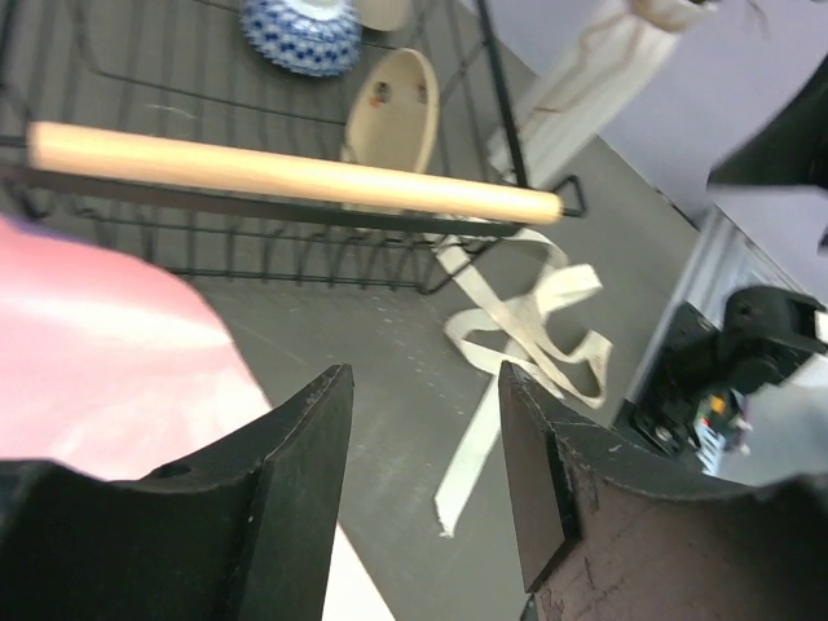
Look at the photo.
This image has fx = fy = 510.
[request] If an object sitting exactly at the photo's centre swapped places with the wooden handle, which way would that object move, left or right?
[reply] Left
[request] If the wooden handle were moved to the opposite side of the gripper, would it then be to the left of the gripper from the camera's view?
[reply] No
